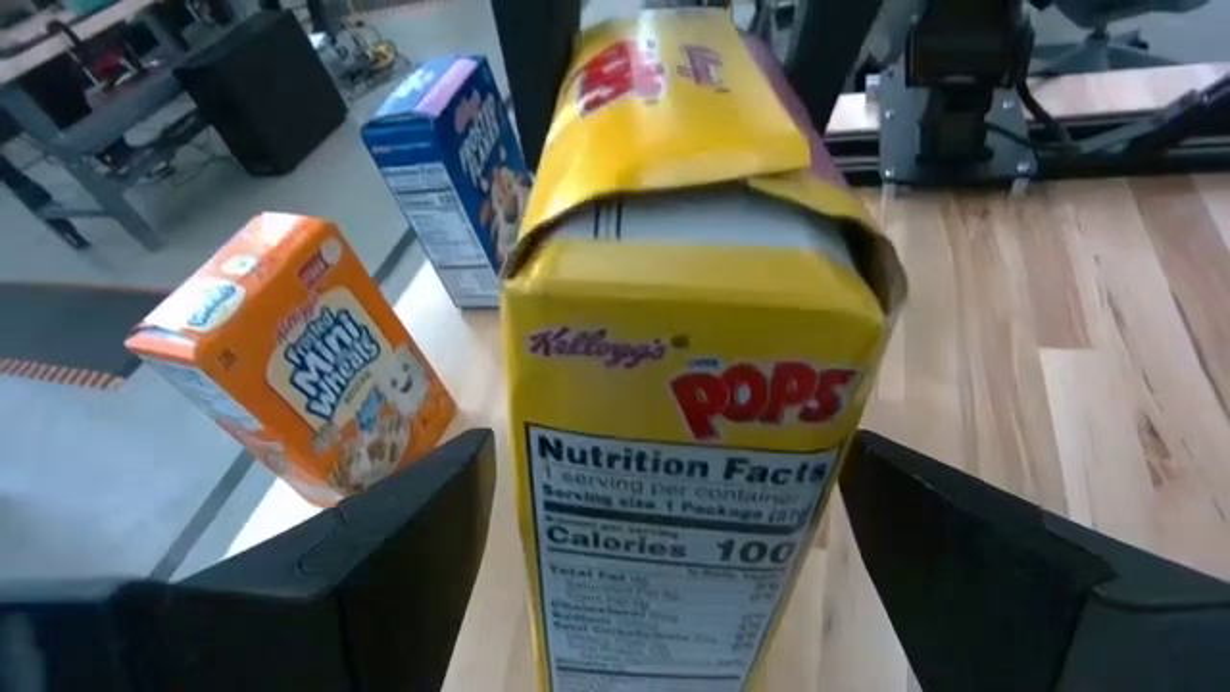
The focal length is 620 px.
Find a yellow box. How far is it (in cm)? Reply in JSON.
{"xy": [706, 281], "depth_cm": 5.6}
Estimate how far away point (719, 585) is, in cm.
8.2
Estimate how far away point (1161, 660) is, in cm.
5.0
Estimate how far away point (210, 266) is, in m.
0.225
